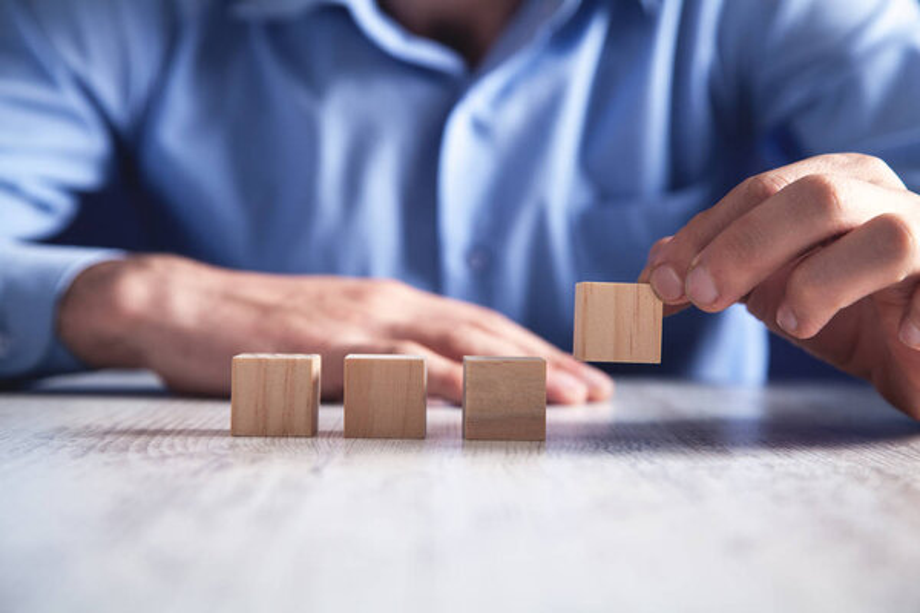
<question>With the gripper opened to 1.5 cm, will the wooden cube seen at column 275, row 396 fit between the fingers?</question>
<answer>No.</answer>
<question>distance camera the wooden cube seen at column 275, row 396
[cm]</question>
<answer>34.9 cm.</answer>
